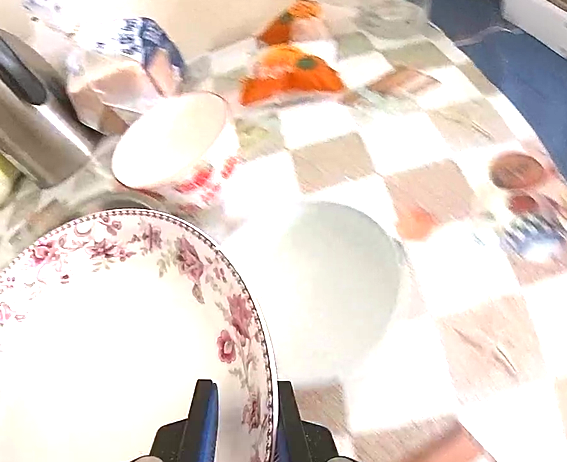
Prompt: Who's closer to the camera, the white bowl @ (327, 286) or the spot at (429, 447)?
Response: spot at (429, 447)

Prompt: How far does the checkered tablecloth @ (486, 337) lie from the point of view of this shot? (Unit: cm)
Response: 21.6

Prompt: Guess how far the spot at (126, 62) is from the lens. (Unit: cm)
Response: 38.4

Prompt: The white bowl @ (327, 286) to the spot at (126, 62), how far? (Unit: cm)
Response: 33.0

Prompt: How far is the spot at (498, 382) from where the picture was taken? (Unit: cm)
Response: 19.9

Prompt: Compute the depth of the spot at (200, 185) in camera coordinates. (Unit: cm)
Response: 30.5

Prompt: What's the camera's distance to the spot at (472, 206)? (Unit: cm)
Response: 27.0

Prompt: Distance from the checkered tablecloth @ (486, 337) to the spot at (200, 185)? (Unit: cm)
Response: 23.5

